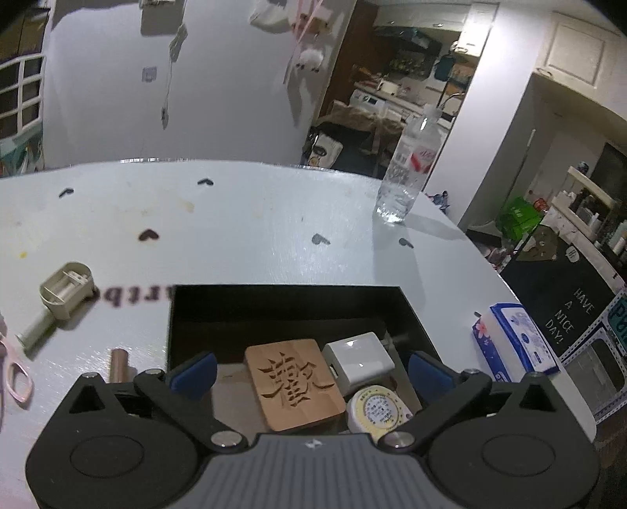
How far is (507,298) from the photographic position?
0.450 meters

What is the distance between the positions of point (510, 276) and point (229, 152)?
1578mm

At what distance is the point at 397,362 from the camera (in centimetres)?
25.6

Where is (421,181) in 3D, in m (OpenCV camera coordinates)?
(0.191, -0.183, 0.468)

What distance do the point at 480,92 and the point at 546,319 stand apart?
1.394m

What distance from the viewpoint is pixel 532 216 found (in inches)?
55.82

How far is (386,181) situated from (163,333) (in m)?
0.436

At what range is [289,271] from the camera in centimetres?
34.7

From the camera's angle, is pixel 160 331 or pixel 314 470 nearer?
pixel 314 470

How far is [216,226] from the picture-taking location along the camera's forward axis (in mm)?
373

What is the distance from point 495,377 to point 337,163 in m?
1.023

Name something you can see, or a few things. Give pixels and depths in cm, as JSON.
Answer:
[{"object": "black box", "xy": [286, 302], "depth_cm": 24.1}, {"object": "white adapter", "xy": [359, 362], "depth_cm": 24.0}, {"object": "carved wooden block", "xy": [296, 384], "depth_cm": 22.2}, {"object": "brown-and-white tube", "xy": [118, 366], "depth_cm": 18.3}, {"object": "round yellow tape measure", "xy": [376, 407], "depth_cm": 22.3}]

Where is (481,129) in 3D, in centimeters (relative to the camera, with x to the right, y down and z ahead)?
(102.0, -95.2, 137.0)

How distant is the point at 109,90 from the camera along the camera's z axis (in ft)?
2.253

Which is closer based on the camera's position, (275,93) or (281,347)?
(281,347)

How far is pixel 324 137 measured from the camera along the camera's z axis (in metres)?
1.070

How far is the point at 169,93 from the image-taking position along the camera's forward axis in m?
0.799

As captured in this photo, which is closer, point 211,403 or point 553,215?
point 211,403
